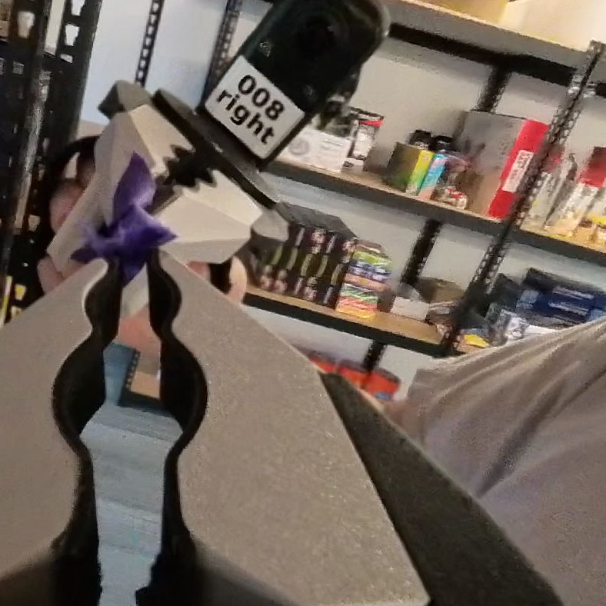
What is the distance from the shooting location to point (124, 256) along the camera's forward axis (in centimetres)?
14.3

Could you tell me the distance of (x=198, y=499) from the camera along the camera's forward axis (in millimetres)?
74

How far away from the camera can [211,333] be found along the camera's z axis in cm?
10.4

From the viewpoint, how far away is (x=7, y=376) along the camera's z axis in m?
0.09

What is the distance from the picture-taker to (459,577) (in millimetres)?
73

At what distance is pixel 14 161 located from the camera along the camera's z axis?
494 mm

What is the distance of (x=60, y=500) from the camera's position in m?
0.07
